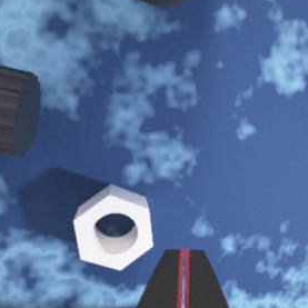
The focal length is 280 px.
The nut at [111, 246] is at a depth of 16 centimeters.
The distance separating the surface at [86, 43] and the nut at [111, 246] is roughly 11 centimeters.
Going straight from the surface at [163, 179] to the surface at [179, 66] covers 7 centimeters.
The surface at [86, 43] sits 15 centimeters from the camera.
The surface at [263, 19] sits 16 centimeters from the camera.
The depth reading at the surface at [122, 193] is 16 centimeters.
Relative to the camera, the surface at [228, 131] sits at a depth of 17 centimeters.
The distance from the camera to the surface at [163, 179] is 17 centimeters.
